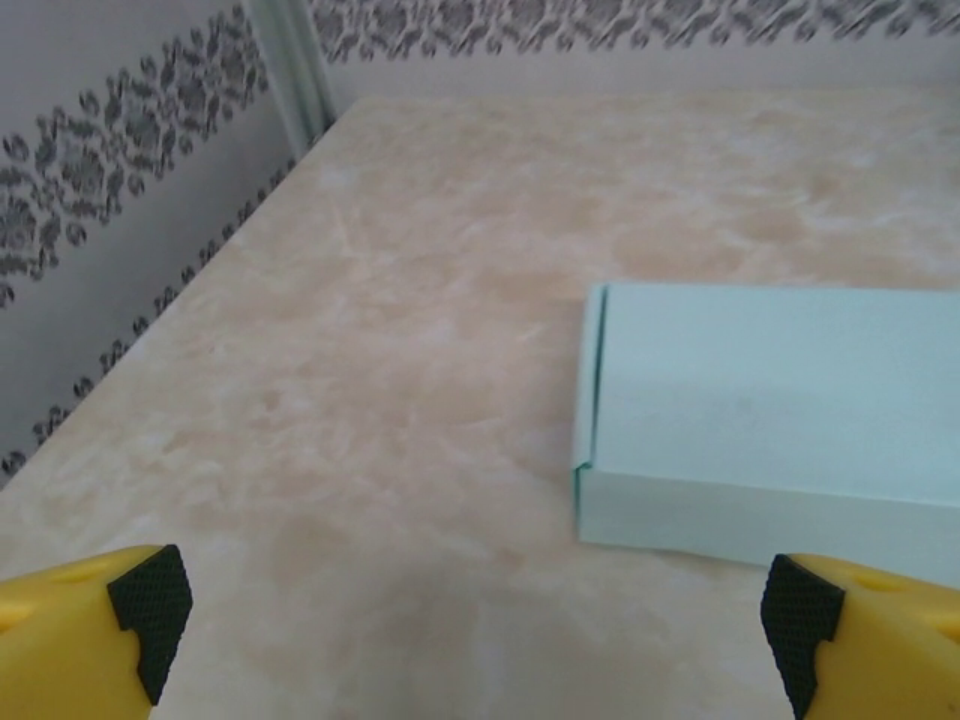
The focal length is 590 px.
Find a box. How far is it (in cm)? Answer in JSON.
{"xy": [758, 423], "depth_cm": 19.6}
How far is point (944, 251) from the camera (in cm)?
30.7
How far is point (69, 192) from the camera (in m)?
0.35
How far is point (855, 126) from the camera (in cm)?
40.8
